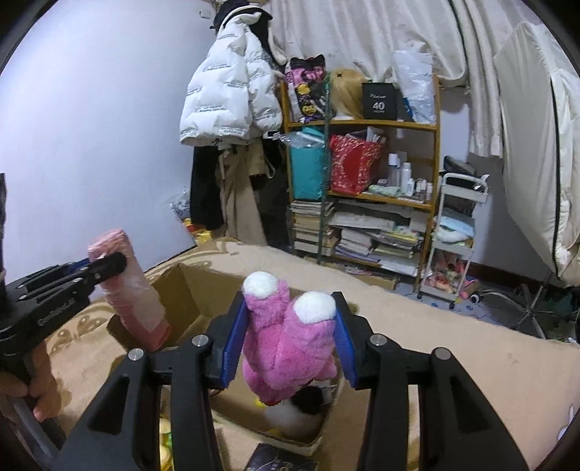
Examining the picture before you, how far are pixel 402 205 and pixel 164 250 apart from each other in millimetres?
1318

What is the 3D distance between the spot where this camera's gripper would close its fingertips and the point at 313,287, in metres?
0.304

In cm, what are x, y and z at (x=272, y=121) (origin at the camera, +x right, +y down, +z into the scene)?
(-7.6, -52.8, 89.7)

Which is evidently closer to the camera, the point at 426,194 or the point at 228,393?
the point at 228,393

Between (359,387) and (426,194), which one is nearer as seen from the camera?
(359,387)

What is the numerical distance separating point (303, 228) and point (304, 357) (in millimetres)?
1031

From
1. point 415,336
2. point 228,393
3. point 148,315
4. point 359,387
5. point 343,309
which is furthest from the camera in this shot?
point 415,336

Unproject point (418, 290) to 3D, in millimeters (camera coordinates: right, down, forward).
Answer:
(613, 238, 918)

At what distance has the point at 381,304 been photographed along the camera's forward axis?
0.358m

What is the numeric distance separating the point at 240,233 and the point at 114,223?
738 millimetres

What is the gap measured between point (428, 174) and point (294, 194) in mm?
668

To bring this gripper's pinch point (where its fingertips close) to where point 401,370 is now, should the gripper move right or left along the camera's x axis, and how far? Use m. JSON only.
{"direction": "right", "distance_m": 0.035}

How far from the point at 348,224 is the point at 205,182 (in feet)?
2.374

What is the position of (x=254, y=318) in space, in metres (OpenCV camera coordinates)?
(-0.017, 0.038, 0.104)

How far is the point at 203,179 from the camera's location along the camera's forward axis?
1.028m

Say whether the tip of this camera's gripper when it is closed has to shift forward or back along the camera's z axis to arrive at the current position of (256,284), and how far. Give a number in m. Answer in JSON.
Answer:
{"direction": "back", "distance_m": 0.022}

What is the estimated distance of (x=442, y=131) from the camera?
0.808 meters

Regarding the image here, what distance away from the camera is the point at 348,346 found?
7.3 centimetres

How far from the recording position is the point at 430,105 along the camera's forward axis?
2.003 feet

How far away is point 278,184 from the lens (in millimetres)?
1206

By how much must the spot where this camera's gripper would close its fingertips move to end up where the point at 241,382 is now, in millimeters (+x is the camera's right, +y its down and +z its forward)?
(-62, 144, 110)

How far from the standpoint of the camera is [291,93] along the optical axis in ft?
2.799

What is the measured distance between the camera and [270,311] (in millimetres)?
103

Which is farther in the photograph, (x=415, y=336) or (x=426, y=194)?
(x=426, y=194)

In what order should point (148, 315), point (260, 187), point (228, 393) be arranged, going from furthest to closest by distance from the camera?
point (260, 187) → point (228, 393) → point (148, 315)

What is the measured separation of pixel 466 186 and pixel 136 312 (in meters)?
0.965

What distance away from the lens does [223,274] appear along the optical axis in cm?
26.1
